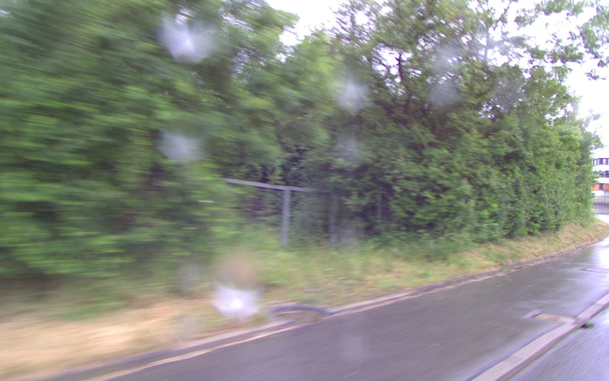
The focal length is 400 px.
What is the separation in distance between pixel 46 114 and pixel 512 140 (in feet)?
40.1

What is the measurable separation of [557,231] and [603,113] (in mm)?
14333

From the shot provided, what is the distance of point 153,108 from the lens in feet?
17.0

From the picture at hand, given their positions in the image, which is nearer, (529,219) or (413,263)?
(413,263)

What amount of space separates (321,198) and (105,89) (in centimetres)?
892

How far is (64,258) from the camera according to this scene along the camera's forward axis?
4748mm

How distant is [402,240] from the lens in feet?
35.7

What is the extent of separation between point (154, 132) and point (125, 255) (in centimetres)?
178

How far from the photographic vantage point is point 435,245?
10007mm

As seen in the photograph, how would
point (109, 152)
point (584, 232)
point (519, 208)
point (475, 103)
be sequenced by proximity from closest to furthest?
point (109, 152)
point (519, 208)
point (475, 103)
point (584, 232)

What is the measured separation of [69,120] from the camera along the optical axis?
453 cm

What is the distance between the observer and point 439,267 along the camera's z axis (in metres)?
9.17

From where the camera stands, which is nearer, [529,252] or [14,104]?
[14,104]

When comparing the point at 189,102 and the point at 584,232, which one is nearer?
the point at 189,102

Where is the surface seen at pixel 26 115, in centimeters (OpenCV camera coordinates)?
(-296, -77, 417)

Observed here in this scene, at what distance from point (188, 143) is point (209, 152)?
0.38 m

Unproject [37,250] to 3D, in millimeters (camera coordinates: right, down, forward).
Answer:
(-2768, 602, 4033)

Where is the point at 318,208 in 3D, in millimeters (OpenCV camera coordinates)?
(414, 537, 12120)

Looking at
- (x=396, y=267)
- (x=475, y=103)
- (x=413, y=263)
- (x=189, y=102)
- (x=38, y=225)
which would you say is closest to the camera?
(x=38, y=225)

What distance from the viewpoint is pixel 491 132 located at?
13.5 metres

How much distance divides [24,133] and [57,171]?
551mm

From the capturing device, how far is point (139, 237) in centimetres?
480

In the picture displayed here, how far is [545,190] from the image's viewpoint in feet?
46.0
